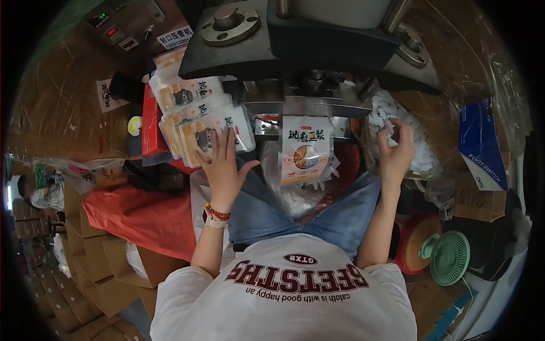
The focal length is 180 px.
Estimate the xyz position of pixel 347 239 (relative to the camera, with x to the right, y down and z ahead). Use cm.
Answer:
(23.2, 19.1, 46.7)

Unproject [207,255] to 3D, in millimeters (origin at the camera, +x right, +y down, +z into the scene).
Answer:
(-141, 177, 343)

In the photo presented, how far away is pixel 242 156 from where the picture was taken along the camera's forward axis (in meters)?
0.607

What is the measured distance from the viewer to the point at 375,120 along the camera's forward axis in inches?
12.70

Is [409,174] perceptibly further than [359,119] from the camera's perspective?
No

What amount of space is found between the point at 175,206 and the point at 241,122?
1.988 ft

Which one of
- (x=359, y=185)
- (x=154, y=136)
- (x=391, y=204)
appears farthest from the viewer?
(x=359, y=185)

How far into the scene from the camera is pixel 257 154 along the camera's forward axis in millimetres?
619

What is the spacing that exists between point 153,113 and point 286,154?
0.357 meters

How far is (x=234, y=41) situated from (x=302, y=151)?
24.8 cm

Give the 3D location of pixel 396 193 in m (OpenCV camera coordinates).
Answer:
(0.231, 0.031, 0.259)

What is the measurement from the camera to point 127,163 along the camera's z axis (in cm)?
81.8

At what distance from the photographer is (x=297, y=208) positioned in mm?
546

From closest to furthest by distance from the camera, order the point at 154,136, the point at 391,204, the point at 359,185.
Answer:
the point at 391,204, the point at 154,136, the point at 359,185

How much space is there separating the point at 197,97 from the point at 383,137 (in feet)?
1.361

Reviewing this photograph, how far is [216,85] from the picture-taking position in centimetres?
36.2

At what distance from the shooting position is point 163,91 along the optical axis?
13.20 inches

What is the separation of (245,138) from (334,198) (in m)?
0.366

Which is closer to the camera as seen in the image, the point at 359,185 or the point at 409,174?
the point at 409,174

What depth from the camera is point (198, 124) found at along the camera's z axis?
14.87 inches

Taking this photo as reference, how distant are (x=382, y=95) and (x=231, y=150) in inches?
14.33

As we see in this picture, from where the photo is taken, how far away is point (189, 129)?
37.7 cm
